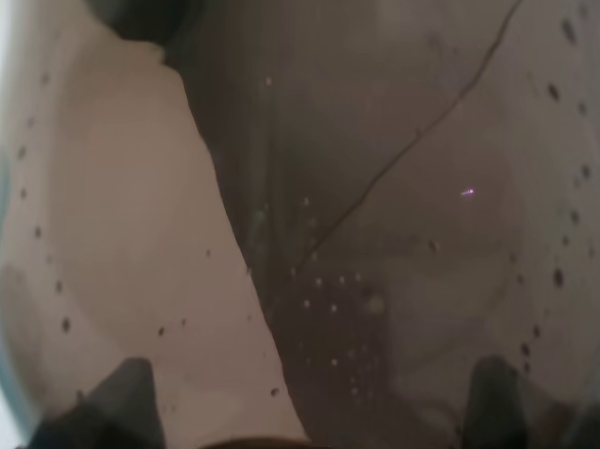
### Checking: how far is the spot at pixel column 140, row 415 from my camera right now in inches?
4.1

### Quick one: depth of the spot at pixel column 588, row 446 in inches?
3.3

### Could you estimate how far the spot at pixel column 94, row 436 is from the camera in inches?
3.5

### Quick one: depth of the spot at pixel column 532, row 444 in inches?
3.5

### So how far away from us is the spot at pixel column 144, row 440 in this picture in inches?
4.2

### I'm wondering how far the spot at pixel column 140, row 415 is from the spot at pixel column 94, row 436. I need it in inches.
0.6

